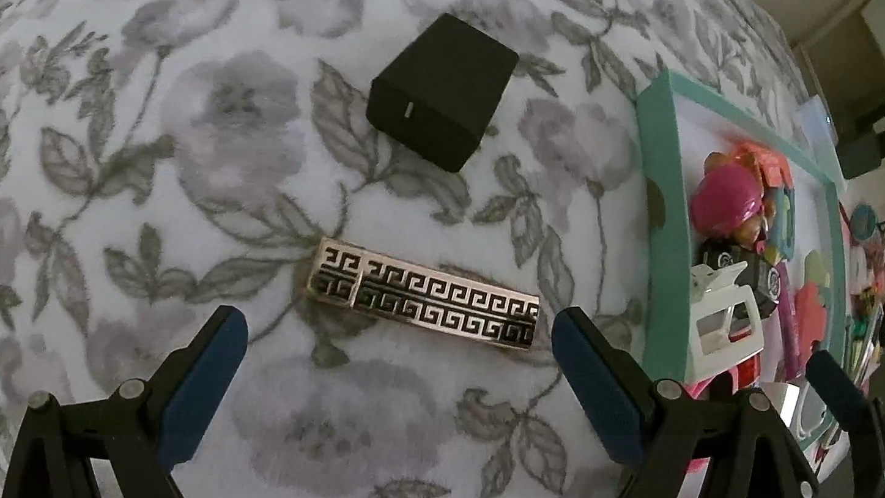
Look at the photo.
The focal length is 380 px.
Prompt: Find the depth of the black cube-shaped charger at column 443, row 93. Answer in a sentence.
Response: The distance between the lens and the black cube-shaped charger at column 443, row 93 is 12 cm.

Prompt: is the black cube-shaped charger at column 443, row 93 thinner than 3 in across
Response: yes

